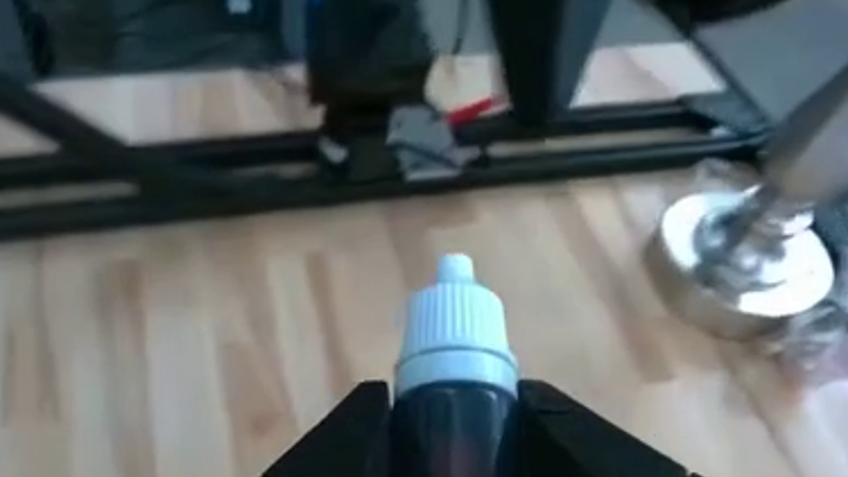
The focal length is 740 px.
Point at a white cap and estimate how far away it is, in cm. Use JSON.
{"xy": [455, 337], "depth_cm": 10.0}
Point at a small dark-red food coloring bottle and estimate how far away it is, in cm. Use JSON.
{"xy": [453, 469], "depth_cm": 8.9}
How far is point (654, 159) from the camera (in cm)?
64.9
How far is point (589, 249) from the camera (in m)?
0.587
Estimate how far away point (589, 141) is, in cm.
65.8
